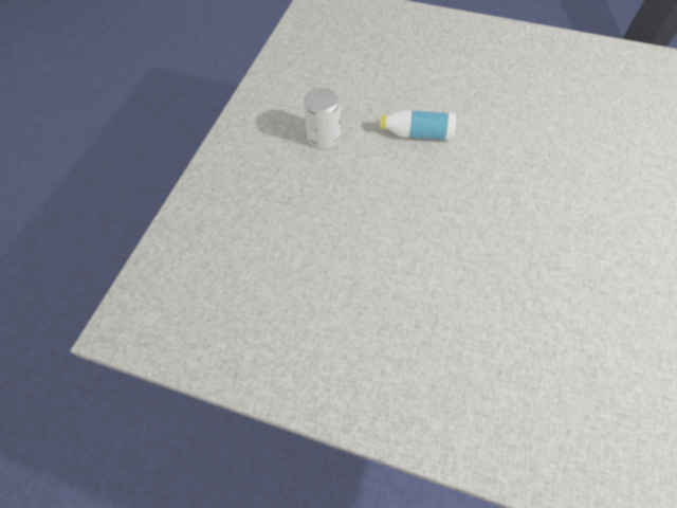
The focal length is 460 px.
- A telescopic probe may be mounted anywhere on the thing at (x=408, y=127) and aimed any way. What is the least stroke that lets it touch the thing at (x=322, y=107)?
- 87 millimeters
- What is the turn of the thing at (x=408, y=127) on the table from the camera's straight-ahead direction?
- 83 deg
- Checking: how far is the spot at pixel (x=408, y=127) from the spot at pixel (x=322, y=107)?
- 195 millimeters
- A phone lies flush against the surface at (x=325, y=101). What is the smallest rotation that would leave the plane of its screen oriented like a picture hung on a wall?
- 90 deg
